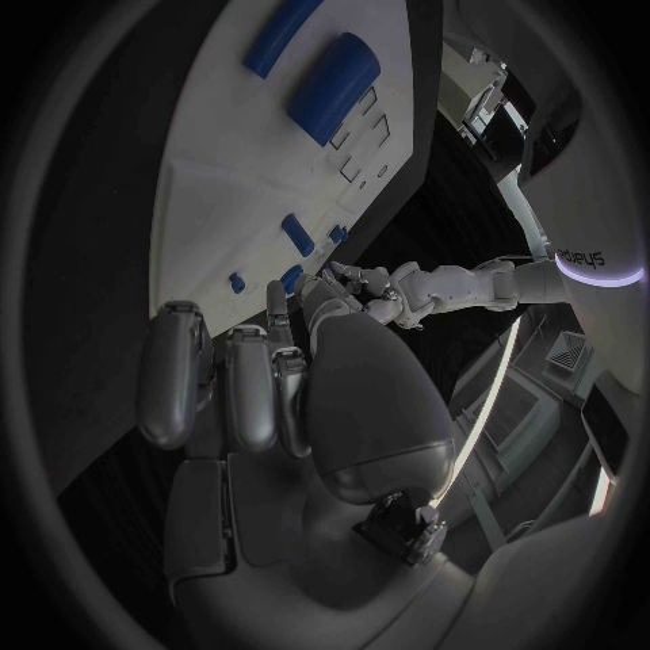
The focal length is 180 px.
please estimate depth for the point at (x=371, y=203)
Use cm. Roughly is fine. Format: JSON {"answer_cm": 36}
what is distance of the point at (x=463, y=214) to the camera
Use cm. Roughly is fine. Format: JSON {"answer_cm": 105}
How much farther than the point at (x=396, y=140) is the point at (x=439, y=354) from the camera (cm)? Roughly is fine. Format: JSON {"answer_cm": 108}
I need to know: is the point at (x=293, y=201) nearer the camera than the point at (x=217, y=211) is? Format: JSON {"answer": false}
What's the camera depth reading for the point at (x=436, y=209) (cm)? Roughly is fine. Format: JSON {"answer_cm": 111}
How far does the point at (x=217, y=211) sit from the point at (x=293, y=201) (cm)? Roughly is fine. Format: JSON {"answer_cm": 8}
